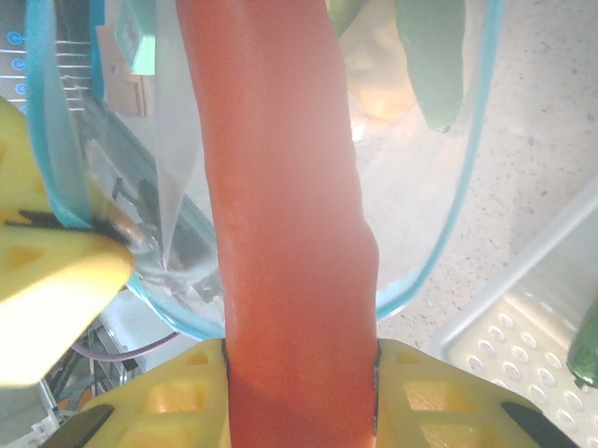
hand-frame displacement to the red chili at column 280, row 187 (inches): 0.2 to the left; 2.0 up; 0.3 back
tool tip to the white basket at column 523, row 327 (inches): 7.5
